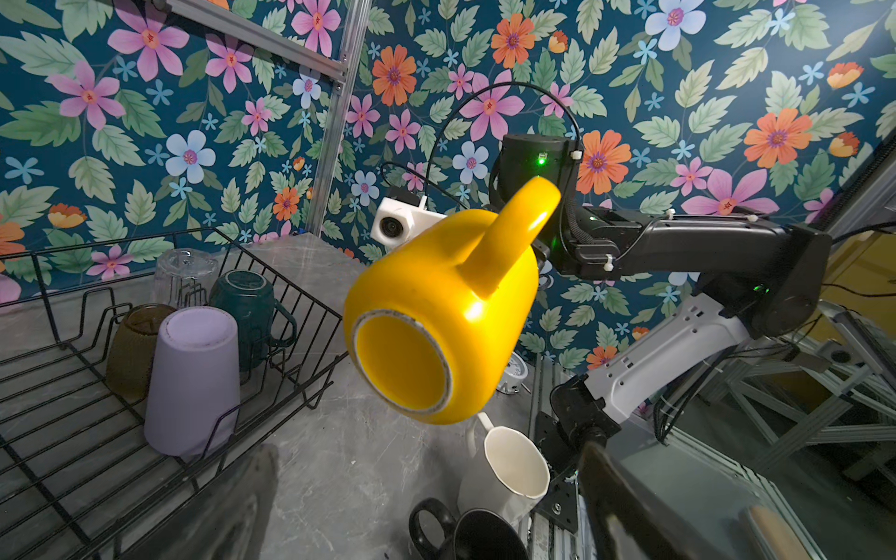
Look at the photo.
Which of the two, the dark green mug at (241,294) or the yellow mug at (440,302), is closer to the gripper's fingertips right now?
the yellow mug
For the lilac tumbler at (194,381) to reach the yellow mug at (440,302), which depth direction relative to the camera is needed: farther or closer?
closer
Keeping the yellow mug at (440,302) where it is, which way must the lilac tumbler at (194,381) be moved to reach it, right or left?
right
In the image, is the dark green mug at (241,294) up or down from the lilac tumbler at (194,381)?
up
